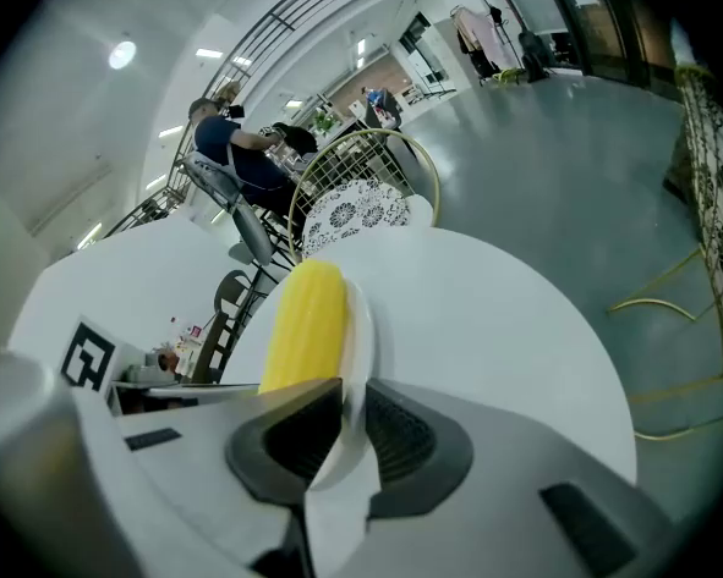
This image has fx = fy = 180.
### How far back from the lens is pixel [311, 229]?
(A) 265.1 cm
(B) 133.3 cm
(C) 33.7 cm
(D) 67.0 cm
D

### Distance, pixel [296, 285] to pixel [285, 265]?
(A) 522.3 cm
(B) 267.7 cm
B

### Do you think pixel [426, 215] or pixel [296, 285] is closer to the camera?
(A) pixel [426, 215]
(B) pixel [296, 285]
B

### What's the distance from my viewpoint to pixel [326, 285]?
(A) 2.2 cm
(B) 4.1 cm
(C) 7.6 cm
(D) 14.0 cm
D

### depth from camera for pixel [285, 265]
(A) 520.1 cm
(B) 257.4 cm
B

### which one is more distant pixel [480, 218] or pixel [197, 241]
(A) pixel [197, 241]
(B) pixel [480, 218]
A

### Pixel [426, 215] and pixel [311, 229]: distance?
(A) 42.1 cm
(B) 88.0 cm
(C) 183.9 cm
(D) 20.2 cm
A

